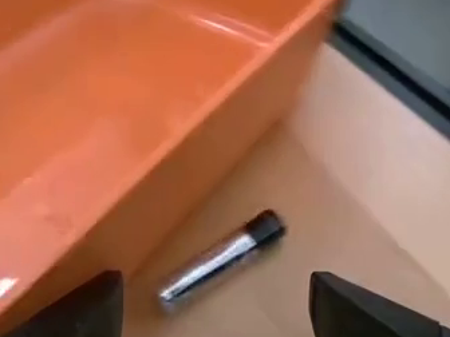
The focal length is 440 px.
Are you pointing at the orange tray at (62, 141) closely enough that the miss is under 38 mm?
nope
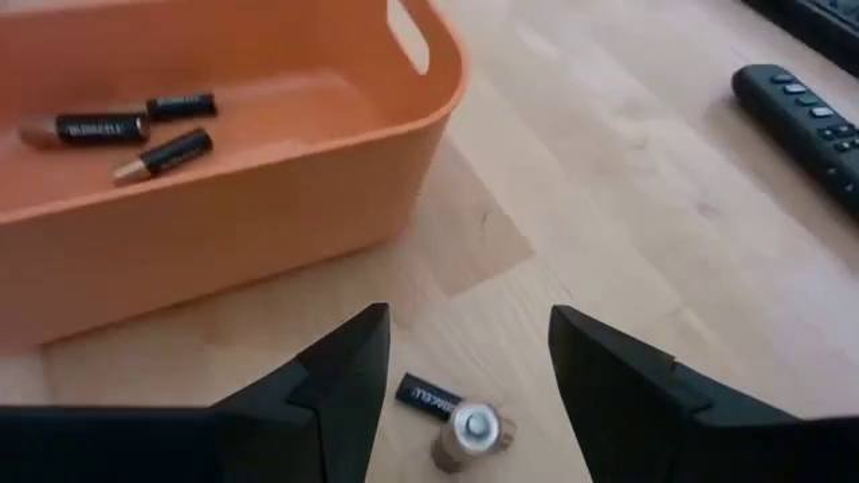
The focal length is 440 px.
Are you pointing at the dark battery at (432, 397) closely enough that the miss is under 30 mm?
nope
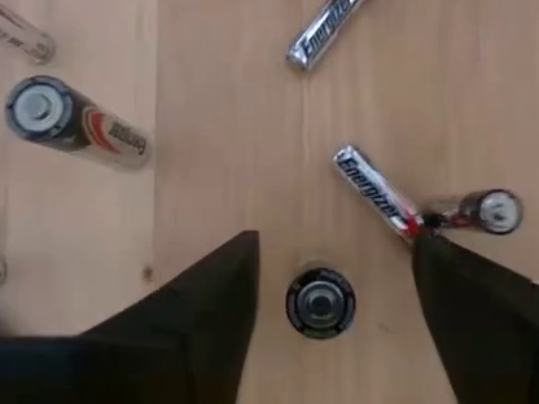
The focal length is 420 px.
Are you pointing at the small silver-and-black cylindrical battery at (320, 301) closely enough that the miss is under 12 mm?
nope
